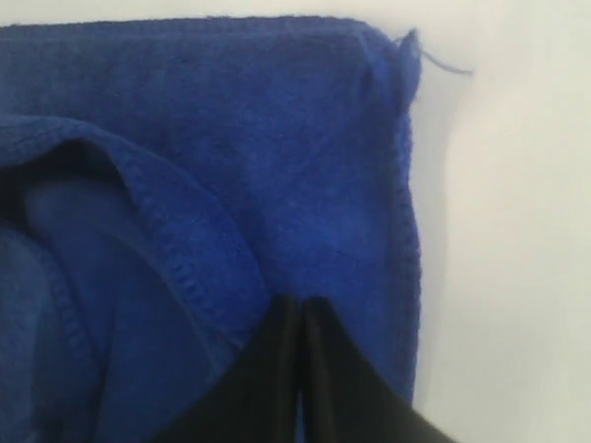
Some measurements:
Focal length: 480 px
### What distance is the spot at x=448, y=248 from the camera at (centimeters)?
12.3cm

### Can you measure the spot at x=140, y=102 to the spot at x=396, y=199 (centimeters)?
7.9cm

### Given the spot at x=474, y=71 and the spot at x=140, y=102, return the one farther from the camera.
The spot at x=140, y=102

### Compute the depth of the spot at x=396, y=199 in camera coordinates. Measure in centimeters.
12.7cm

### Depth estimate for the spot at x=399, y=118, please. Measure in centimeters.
12.5cm

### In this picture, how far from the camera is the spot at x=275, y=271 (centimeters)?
13.5cm

